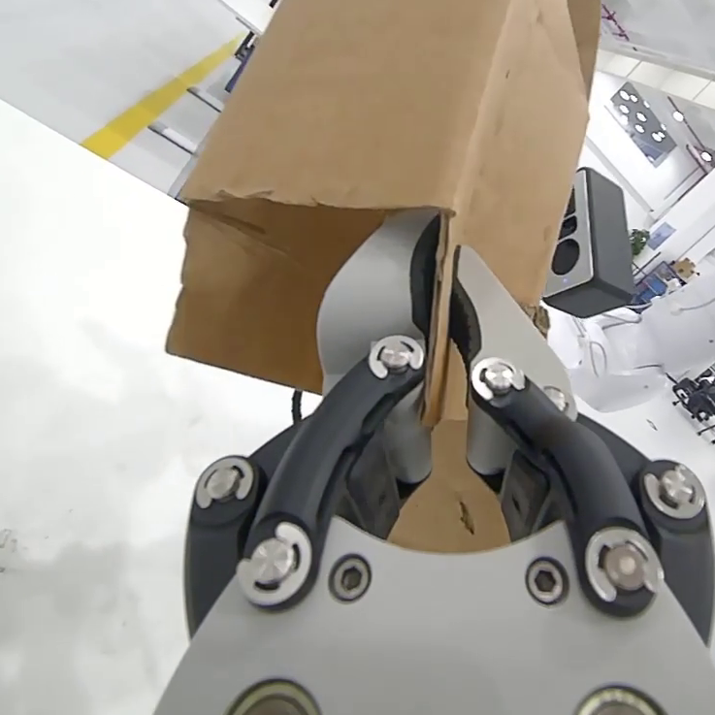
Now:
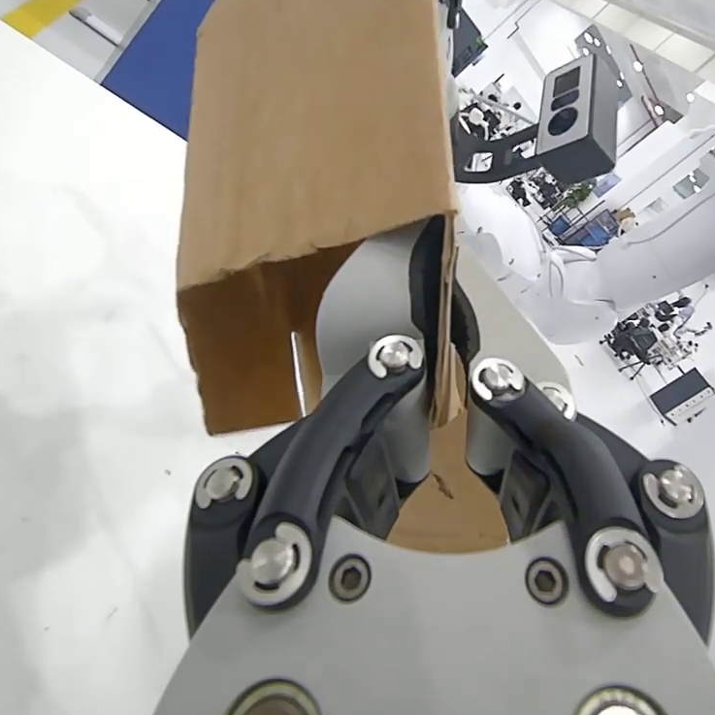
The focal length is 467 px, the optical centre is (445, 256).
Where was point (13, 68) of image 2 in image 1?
[107, 197]
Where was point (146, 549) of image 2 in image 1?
hidden
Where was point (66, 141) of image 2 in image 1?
[152, 258]
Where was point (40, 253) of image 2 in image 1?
[131, 365]
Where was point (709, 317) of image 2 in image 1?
out of view
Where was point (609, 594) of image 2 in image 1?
on the gripper
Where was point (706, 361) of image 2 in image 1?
out of view
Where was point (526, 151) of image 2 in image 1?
moved
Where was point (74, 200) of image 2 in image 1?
[159, 312]
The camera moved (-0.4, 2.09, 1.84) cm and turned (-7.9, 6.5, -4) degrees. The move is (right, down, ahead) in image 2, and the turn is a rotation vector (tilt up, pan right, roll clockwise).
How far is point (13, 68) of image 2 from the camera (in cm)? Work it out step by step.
Match in image 1: (107, 197)
Lens distortion: too large to triangulate
Depth ~ 38.9 cm
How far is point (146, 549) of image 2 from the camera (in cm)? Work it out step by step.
Match in image 1: hidden, so can't triangulate
Depth ~ 24.9 cm
